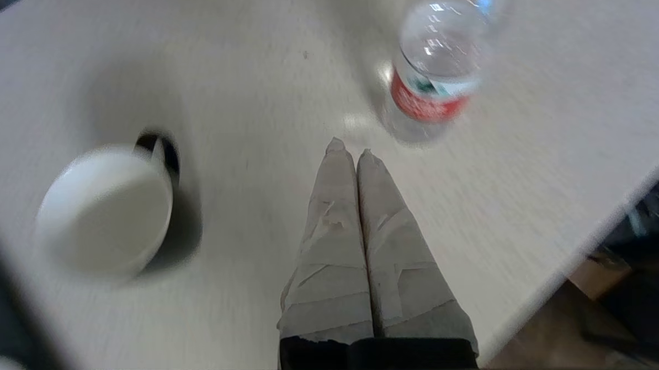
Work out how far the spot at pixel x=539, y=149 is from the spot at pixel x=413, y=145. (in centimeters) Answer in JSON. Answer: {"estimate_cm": 11.5}
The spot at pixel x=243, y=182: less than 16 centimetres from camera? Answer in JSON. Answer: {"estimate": false}
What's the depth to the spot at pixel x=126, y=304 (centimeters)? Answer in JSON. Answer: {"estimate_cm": 29.5}
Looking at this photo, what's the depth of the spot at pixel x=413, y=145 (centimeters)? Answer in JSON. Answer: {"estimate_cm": 32.7}
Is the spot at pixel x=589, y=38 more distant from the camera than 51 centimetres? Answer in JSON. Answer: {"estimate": false}
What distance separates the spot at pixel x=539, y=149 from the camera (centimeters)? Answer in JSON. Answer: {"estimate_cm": 32.5}
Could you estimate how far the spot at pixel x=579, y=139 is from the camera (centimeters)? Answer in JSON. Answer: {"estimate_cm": 32.7}
